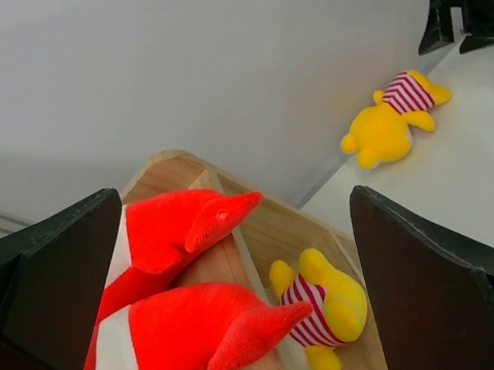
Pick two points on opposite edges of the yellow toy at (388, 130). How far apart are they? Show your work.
Actual size ≈ 19.2 cm
Edge pixels: (362, 167), (428, 78)
Apparent size = sqrt((428 - 362)^2 + (167 - 78)^2) = 111 px
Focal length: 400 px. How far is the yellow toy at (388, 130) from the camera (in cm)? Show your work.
Depth = focal length * actual size / apparent size = 400 * 19.2 / 111 = 69.2 cm
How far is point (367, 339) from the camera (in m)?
0.434
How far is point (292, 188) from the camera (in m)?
0.874
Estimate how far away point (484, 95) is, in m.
0.677
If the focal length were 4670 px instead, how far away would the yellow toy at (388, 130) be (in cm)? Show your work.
Depth = focal length * actual size / apparent size = 4670 * 19.2 / 111 = 807.8 cm
